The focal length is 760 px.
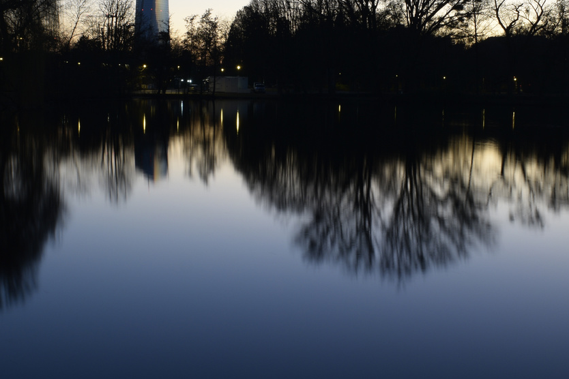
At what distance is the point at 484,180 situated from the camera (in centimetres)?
1487

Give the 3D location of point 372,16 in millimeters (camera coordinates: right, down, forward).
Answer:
(6438, -12763, 56290)

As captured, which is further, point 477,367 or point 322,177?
point 322,177

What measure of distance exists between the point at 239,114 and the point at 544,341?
129 feet

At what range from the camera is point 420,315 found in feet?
19.9

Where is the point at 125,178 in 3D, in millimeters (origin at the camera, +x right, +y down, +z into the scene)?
(-3161, -212, 14988)

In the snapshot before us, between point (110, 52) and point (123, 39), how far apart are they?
16.6ft

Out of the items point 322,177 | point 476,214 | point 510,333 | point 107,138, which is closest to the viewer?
point 510,333

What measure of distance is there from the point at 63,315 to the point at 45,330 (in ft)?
1.30

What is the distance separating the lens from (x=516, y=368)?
4.98 m

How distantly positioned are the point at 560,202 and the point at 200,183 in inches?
253

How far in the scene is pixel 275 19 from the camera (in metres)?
71.8

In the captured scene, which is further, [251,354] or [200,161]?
[200,161]

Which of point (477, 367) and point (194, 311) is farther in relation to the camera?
point (194, 311)

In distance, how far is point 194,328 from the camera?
5710mm

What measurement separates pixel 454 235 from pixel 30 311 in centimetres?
533

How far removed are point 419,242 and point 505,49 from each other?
69.7 metres

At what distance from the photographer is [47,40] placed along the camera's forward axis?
43440mm

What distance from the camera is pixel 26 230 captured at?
30.3ft

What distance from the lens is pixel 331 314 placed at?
604 centimetres

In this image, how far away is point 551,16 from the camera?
6110 centimetres

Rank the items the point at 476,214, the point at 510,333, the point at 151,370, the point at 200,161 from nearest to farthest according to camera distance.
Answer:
the point at 151,370 → the point at 510,333 → the point at 476,214 → the point at 200,161

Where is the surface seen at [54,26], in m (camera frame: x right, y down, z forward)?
(-14.01, -9.97, 45.88)
